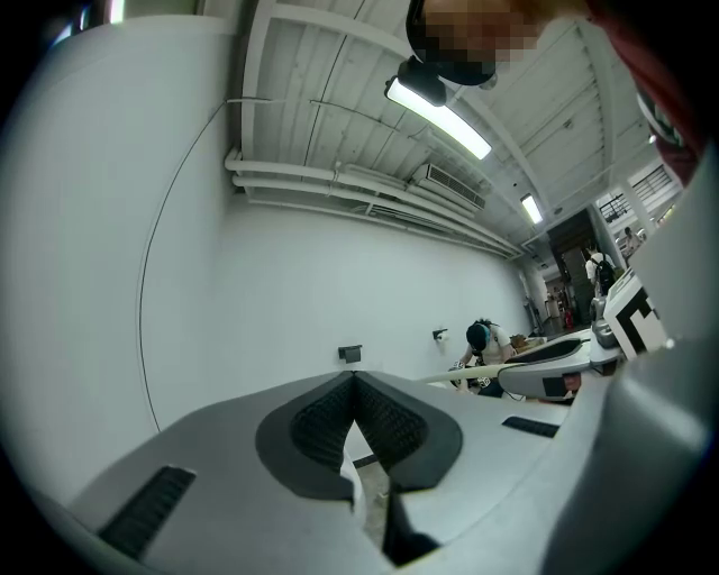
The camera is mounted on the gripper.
What's the range from the camera to point (431, 281)?
Answer: Approximately 2.1 metres.
Distance of point (243, 247) from the lens?
Answer: About 1.3 metres from the camera.
What distance separates point (335, 140) from the camera?
Answer: Close to 1.4 metres.
Point (210, 233) is how far from the camera?
Answer: I'd estimate 1.0 metres.
